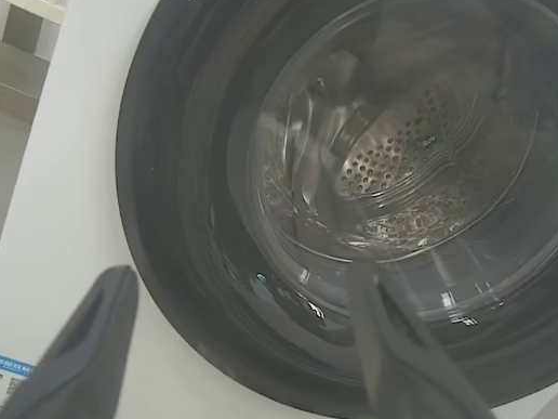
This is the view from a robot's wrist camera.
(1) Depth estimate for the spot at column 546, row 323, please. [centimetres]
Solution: About 49.7 centimeters.
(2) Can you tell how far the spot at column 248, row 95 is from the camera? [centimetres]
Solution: About 40.9 centimeters from the camera.
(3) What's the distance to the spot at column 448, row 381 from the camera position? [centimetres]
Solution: It's 7.5 centimeters away.
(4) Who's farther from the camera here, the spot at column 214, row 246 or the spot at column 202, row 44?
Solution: The spot at column 214, row 246 lies farther out.
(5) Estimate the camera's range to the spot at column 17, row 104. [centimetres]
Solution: 113.6 centimeters.
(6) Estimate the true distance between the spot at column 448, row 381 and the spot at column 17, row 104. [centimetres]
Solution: That's roughly 124.0 centimeters.
